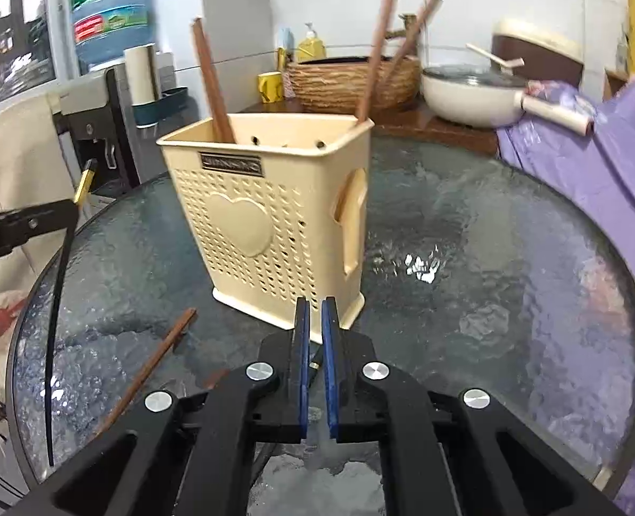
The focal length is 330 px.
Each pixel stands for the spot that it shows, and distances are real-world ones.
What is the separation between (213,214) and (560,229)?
405mm

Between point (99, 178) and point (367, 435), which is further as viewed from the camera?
point (99, 178)

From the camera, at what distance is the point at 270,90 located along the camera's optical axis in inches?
40.82

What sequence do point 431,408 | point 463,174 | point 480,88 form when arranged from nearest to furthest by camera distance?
point 431,408 → point 463,174 → point 480,88

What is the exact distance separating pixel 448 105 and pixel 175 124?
0.836 meters

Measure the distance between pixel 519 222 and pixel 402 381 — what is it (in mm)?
376

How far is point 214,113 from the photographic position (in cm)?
24.0

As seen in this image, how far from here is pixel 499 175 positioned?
0.469m

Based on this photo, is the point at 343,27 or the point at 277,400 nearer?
the point at 277,400

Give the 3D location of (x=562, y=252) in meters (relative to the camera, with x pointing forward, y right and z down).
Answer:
(0.302, 0.284, 0.003)

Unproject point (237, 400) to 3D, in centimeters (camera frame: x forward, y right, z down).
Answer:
(6.8, -1.8, 3.3)

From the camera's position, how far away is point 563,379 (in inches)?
7.43

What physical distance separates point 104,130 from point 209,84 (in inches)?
30.87

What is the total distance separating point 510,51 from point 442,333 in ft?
2.773

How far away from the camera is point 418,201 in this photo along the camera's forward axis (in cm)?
42.3

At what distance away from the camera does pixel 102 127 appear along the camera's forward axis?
75.1 centimetres

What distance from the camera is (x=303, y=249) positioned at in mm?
198

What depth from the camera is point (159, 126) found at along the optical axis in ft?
2.865

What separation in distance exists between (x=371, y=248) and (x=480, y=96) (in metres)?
0.510

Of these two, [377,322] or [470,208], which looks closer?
[377,322]

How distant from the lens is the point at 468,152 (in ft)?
1.823

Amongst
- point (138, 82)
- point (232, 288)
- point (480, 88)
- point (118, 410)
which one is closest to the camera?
point (118, 410)

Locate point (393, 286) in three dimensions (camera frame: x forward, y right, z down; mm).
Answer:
(300, 71, 27)
